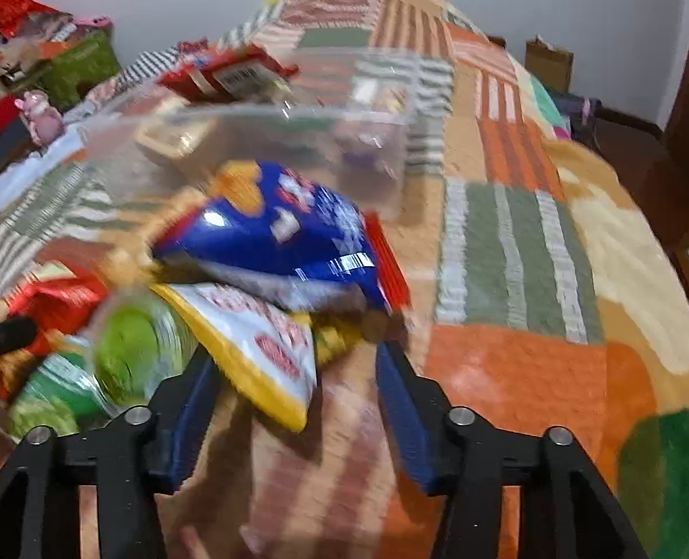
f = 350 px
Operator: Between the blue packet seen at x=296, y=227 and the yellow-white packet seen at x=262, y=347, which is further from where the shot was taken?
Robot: the blue packet
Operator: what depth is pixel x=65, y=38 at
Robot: 98.4 cm
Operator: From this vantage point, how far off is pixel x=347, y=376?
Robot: 14.5 cm
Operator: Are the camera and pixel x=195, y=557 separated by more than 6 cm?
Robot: yep
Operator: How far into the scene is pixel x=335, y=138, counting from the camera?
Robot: 17.9 cm
